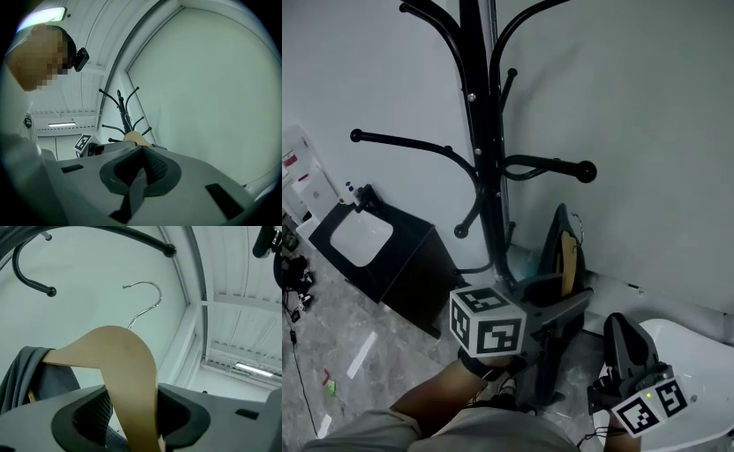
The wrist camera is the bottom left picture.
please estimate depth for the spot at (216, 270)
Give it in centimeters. 112.4 cm
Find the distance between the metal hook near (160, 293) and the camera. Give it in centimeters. 89.3 cm
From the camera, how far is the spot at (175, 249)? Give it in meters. 0.127 m
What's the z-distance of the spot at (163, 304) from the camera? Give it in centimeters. 102.8 cm
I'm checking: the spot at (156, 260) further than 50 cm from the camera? Yes
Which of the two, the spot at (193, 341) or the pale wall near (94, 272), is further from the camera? The spot at (193, 341)
